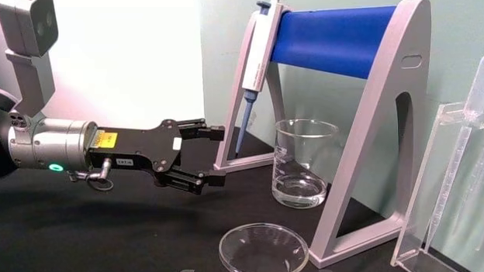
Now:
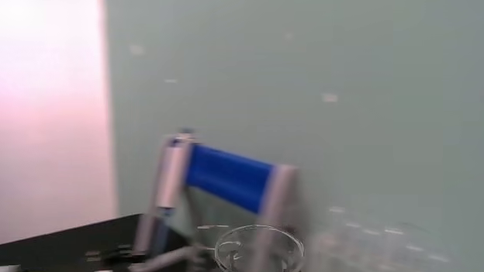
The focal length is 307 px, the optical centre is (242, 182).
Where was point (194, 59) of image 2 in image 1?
out of view
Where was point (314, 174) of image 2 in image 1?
[455, 33]
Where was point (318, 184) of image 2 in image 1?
[459, 47]
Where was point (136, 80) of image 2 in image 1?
out of view
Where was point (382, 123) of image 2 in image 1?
out of view
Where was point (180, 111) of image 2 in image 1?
out of view
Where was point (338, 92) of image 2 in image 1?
out of view
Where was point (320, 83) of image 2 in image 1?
out of view
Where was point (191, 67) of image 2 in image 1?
out of view
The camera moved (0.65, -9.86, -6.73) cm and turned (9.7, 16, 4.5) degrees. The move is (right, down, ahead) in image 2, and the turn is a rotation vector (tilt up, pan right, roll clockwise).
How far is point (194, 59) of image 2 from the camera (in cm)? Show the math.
Match in image 1: out of view, so can't triangulate
Depth: about 62.9 cm
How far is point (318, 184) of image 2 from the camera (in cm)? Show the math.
Match in image 1: (459, 47)
Lens distortion: small
With the camera's turn undone = (459, 47) rotated by (-9.7, -16, -4.5) degrees = (335, 108)
Parallax in y = 108 - 184 = -76 px
Pixels from centre = 108 - 182 = -74 px
Depth = (focal length * move down - pixels from centre * move ahead) / parallax = (307 * (-9.86) - (-74) * (-6.73)) / (-76) = (-3027.02 - 498.02) / (-76) = -3525.04 / (-76) = 46.4 cm
